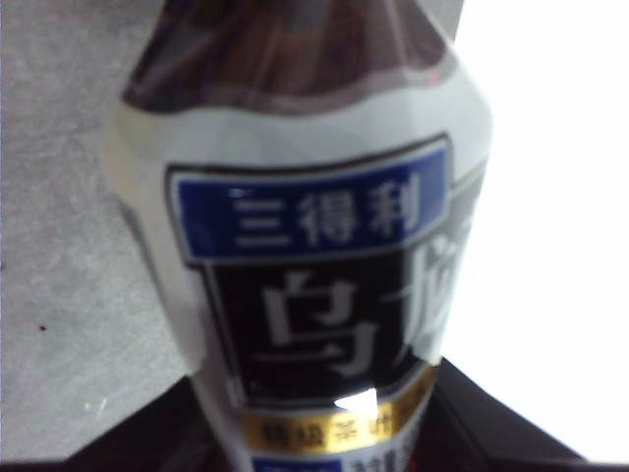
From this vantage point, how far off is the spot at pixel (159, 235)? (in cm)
roughly 11.0 cm
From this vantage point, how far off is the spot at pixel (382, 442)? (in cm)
roughly 8.0 cm
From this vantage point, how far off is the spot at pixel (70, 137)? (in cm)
roughly 15.2 cm
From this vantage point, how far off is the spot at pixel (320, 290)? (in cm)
roughly 6.3 cm
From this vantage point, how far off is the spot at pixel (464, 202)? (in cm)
roughly 32.0 cm
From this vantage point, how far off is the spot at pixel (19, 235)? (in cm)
roughly 15.5 cm
